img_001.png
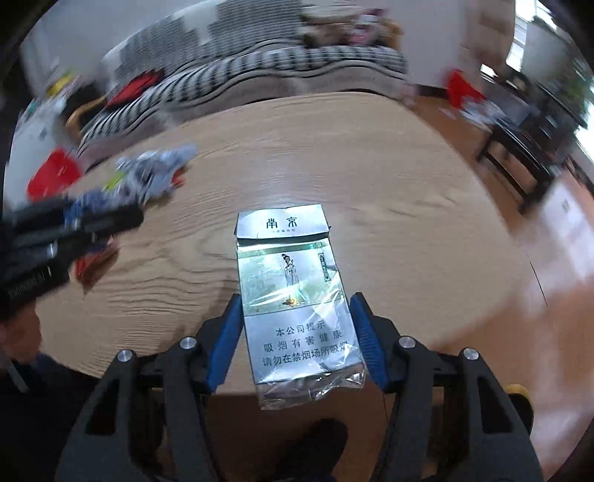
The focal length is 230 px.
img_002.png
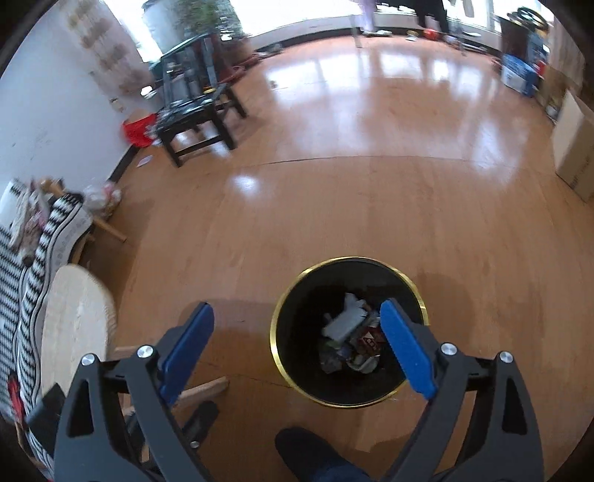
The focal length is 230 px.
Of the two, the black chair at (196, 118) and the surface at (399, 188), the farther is the black chair at (196, 118).
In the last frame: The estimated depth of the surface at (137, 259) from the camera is 90.2 centimetres.
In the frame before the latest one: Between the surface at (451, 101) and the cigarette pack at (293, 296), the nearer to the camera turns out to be the cigarette pack at (293, 296).
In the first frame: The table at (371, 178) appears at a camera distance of 26.5 centimetres.
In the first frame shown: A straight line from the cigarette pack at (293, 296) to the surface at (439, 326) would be 14.1 centimetres long.
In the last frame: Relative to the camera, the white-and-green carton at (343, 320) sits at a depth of 48.3 centimetres.
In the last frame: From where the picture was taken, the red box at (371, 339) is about 46.5 centimetres away.
